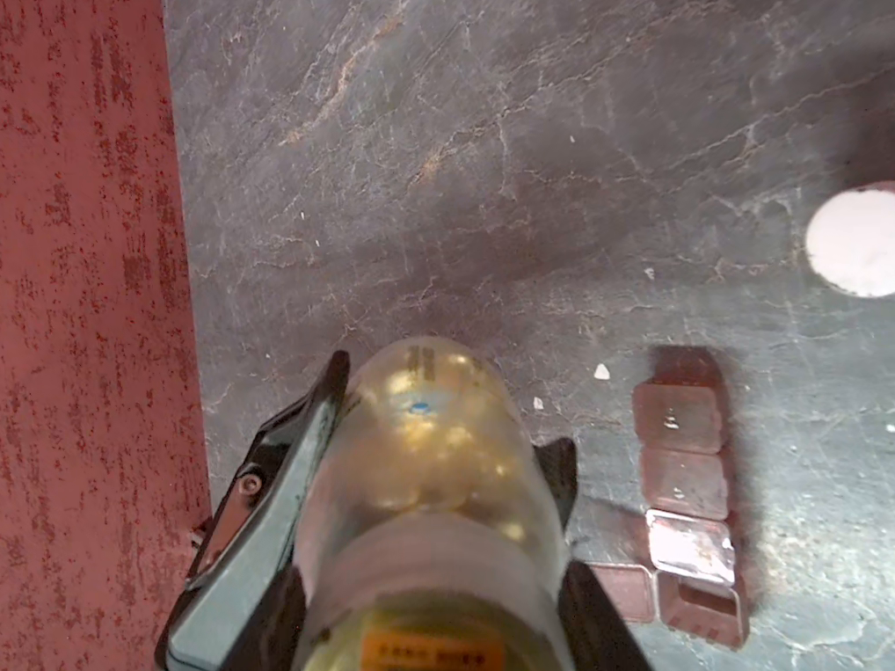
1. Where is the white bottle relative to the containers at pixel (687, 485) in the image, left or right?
right
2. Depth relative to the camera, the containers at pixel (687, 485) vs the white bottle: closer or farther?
farther
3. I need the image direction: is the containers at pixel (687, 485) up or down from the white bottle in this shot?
down
